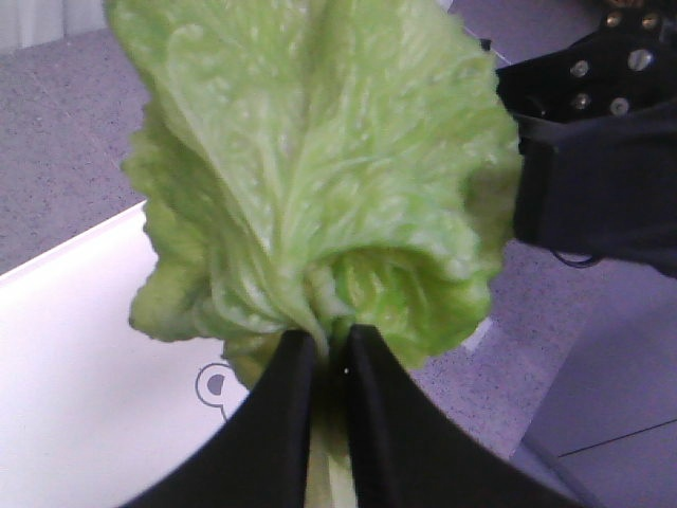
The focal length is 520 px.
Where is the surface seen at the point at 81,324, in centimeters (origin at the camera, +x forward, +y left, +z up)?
(40.6, 18.8, -7.1)

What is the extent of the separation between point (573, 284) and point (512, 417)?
8.43 inches

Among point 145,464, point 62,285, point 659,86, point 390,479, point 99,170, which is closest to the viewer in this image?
point 390,479

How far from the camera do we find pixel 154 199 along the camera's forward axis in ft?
0.389

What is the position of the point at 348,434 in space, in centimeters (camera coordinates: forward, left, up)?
(10.6, -0.4, -4.1)

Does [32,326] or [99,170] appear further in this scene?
[99,170]

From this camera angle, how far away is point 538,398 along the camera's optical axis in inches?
20.47

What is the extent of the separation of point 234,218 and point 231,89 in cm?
2.6

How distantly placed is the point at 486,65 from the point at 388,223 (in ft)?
0.162

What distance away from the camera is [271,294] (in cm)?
10.4

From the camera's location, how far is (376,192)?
109 millimetres

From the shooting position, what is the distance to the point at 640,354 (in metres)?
1.011

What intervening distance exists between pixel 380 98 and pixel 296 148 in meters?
0.022

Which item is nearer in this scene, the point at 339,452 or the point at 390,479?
the point at 390,479

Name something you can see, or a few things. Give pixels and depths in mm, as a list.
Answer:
- vegetables (317, 180): 107 mm

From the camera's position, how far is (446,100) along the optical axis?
12.1cm

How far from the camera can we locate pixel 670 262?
0.390 feet

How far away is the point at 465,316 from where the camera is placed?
4.75 inches
